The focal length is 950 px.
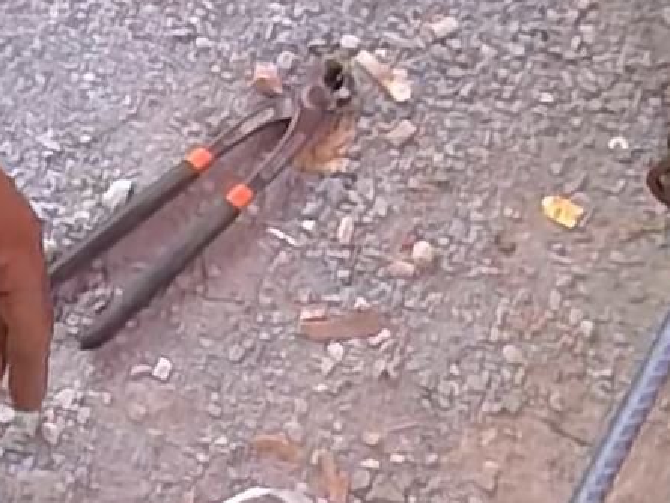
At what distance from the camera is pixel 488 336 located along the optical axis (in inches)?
22.19

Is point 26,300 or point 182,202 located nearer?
point 26,300

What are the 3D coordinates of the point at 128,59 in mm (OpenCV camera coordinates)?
(-127, -118, 568)

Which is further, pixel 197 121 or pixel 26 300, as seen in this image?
pixel 197 121

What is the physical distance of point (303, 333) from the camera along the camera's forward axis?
0.540 meters

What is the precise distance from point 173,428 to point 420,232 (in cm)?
18.5

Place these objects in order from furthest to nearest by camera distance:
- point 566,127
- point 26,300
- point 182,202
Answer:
point 566,127 → point 182,202 → point 26,300

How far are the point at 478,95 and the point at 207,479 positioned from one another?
11.37 inches

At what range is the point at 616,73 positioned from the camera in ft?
2.068

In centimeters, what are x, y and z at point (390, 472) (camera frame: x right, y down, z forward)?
(2.8, 11.8, 52.6)

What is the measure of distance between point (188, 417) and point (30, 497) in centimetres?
9.2

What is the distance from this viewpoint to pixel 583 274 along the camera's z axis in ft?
1.922

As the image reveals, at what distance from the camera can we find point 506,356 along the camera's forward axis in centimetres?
56.2

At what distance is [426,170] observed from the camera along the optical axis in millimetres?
585

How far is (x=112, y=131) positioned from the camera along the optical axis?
551 millimetres

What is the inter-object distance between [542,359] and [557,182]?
0.361 feet

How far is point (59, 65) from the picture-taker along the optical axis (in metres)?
0.560

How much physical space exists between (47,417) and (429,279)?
23.0 centimetres

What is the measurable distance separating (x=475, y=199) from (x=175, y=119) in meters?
0.187

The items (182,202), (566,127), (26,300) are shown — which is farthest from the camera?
(566,127)

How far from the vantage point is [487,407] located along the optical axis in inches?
21.65

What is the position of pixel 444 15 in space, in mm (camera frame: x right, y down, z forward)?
(69, -152, 618)

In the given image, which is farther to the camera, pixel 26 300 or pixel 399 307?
pixel 399 307
